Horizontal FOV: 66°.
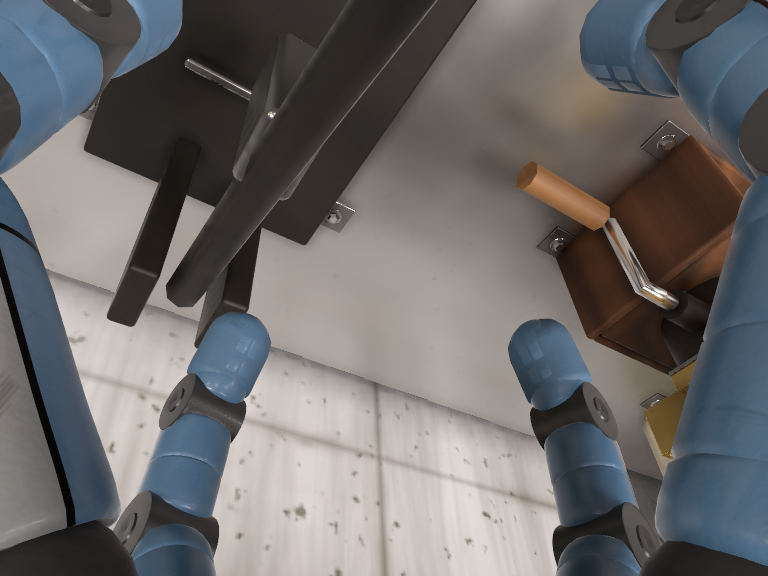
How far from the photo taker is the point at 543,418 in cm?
15.2

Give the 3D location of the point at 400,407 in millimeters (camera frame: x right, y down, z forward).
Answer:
(19, 137, 671)

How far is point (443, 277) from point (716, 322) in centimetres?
50.0

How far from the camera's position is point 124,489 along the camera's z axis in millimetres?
447

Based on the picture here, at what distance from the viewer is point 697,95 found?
0.078 meters

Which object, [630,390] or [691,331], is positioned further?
[630,390]

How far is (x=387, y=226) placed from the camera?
50.9 cm

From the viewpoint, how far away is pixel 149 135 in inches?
16.36

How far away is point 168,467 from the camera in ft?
0.442

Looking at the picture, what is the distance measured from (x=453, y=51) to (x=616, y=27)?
331mm

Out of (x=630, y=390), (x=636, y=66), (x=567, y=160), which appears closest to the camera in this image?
(x=636, y=66)

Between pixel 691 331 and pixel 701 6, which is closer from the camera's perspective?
pixel 701 6

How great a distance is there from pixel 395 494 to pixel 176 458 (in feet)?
1.590

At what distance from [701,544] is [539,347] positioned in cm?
11.1

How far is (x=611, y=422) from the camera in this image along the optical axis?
15.2 cm

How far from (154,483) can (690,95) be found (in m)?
0.128

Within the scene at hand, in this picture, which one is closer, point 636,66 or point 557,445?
point 636,66

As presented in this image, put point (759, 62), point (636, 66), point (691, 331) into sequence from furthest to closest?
point (691, 331), point (636, 66), point (759, 62)

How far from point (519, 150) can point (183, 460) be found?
15.35 inches

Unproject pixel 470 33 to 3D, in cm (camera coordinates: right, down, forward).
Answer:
(5.9, -17.2, 39.7)

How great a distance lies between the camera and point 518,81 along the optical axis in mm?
422

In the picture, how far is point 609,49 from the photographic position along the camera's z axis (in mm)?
99

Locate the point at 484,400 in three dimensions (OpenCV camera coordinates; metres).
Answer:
(0.120, 0.134, 0.701)
